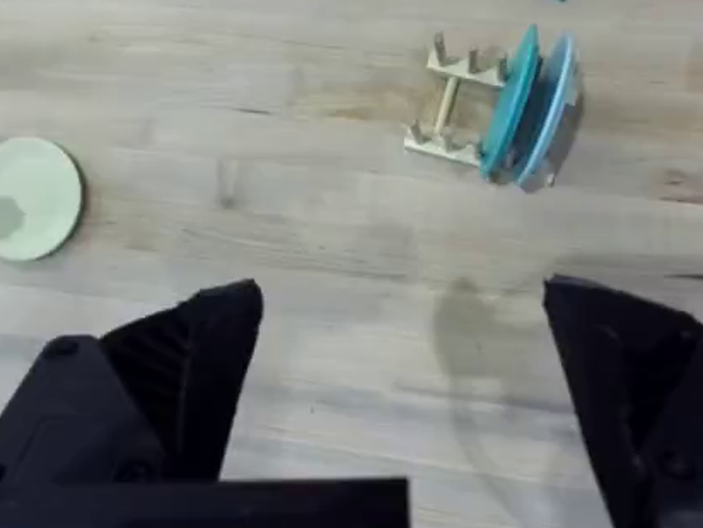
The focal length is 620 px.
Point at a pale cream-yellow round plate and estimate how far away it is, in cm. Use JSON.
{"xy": [24, 180], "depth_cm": 58.4}
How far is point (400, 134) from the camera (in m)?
0.540
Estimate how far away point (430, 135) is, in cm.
53.0
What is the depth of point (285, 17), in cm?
56.2
